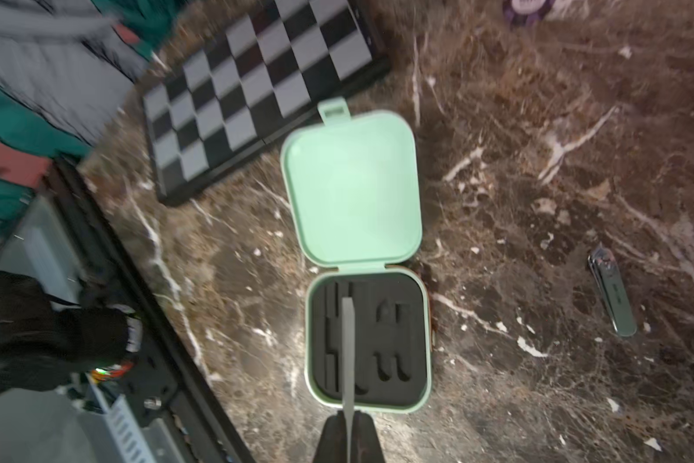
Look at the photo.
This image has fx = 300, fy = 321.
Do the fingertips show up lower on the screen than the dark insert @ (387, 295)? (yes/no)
Yes
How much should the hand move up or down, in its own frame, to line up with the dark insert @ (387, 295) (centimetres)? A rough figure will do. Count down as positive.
5
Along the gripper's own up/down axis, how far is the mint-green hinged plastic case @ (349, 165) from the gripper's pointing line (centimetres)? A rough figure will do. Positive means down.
-5
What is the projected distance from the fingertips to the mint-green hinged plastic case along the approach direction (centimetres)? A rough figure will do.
17
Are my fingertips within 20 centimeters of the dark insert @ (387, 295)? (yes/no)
Yes
